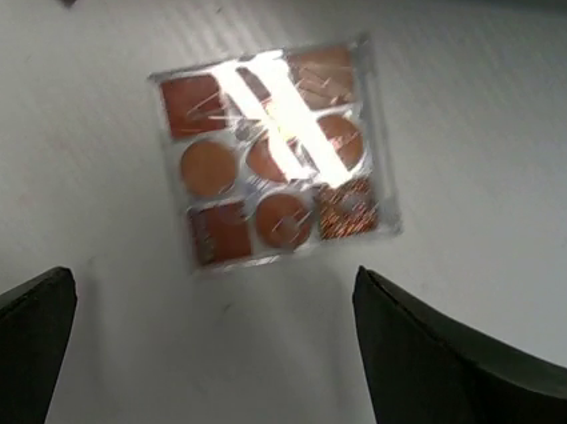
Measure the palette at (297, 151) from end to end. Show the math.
Real size ≈ 7.1 cm
Edge pixels: (170, 174), (381, 136)
Size in the image = √((381 − 170)² + (174 − 136)²) = 214 px
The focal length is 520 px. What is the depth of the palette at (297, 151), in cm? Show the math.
Distance from the camera = focal length × real size / size in the image = 520 × 7.1 / 214 = 17.3 cm
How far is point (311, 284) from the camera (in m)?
0.180
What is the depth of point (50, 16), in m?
0.166
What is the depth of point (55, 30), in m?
0.166
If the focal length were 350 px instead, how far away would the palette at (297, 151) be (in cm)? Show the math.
Distance from the camera = focal length × real size / size in the image = 350 × 7.1 / 214 = 11.6 cm
